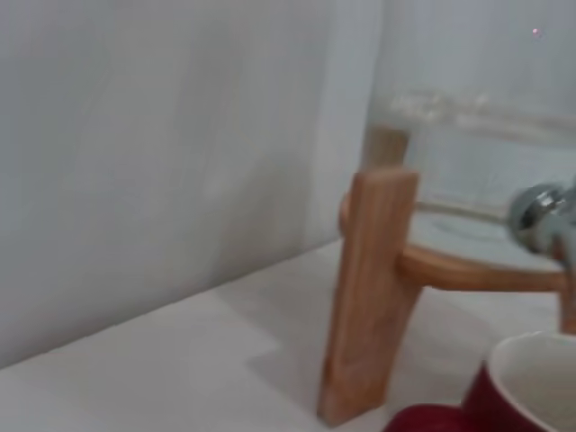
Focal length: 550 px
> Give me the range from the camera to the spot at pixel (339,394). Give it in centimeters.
29.3 centimeters.
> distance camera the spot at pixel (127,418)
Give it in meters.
0.291 meters.
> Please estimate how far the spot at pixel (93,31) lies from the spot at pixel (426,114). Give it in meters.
0.181 meters.
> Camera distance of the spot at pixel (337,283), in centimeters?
27.6 centimeters.
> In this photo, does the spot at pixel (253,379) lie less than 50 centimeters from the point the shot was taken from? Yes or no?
Yes.
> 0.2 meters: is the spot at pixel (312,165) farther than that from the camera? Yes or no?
Yes.
